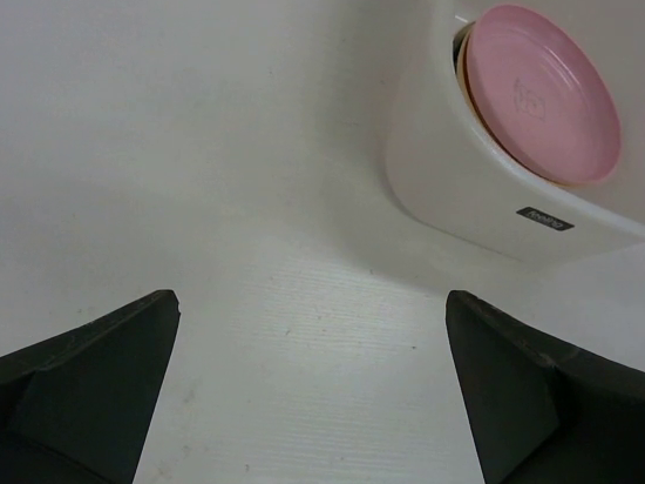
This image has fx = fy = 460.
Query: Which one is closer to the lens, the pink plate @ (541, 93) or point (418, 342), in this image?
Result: Point (418, 342)
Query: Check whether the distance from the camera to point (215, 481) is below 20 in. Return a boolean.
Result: True
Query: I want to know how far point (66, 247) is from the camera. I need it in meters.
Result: ~0.328 m
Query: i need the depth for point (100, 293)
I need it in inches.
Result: ~12.8 in
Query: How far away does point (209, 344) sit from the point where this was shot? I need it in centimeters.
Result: ~33.5 cm
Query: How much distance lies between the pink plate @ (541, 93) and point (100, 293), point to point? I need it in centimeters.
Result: ~45.0 cm
